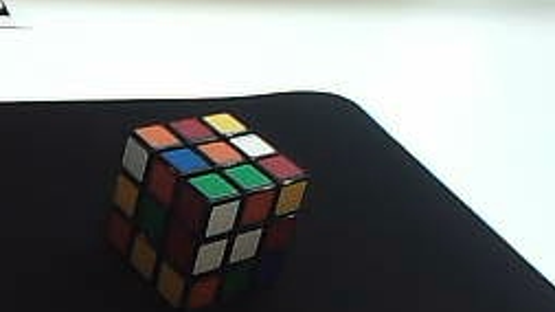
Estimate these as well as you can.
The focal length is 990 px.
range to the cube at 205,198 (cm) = 38.9
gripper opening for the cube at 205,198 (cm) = 7.9
